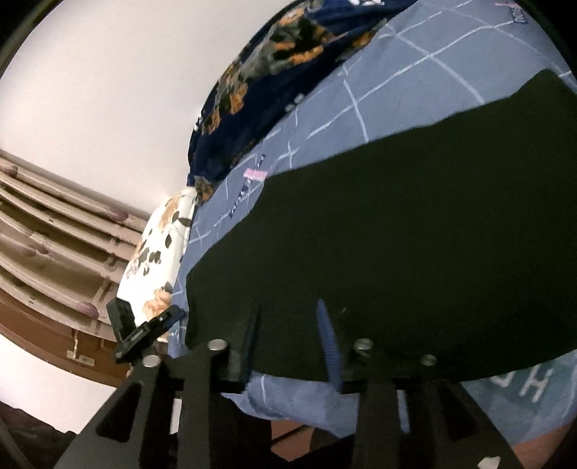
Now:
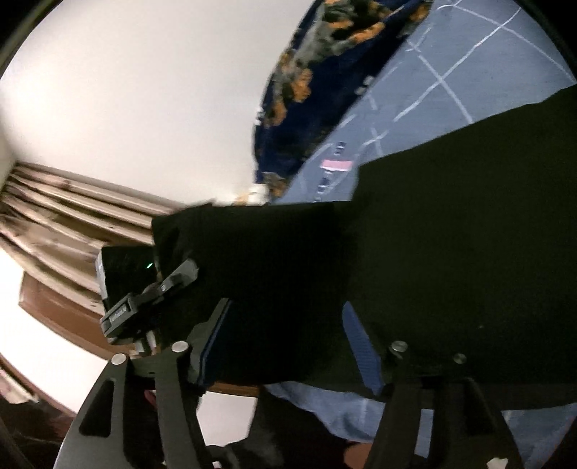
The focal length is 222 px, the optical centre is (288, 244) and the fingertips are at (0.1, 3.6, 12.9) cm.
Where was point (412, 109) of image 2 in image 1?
[324, 128]
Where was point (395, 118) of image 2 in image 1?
[308, 136]
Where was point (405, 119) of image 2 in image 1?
[315, 137]
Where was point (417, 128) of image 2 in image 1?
[323, 146]
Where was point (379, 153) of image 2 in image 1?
[289, 166]
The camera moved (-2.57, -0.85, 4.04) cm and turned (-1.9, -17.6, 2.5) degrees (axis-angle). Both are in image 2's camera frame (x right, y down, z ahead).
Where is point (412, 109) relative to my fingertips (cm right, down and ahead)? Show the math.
Same point in image 1: (324, 128)
Lens distortion: too large to triangulate
Depth ≈ 18.4 cm
Right of the camera ≈ 13.8 cm
Down from the camera ≈ -15.0 cm
From the fingertips = (right, down, depth) − fingertips = (13.8, -15.0, 18.4) − (0.1, 3.6, 12.9) = (13.7, -18.6, 5.5) cm
Would the fingertips close on that exact spot? no
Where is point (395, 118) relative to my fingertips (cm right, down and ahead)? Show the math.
Same point in image 1: (308, 136)
Lens distortion: too large to triangulate
Depth ≈ 21.2 cm
Right of the camera ≈ 12.9 cm
Down from the camera ≈ -15.1 cm
From the fingertips = (right, down, depth) − fingertips = (12.9, -15.1, 21.2) − (0.1, 3.6, 12.9) = (12.8, -18.7, 8.3) cm
Would the fingertips close on that exact spot? no
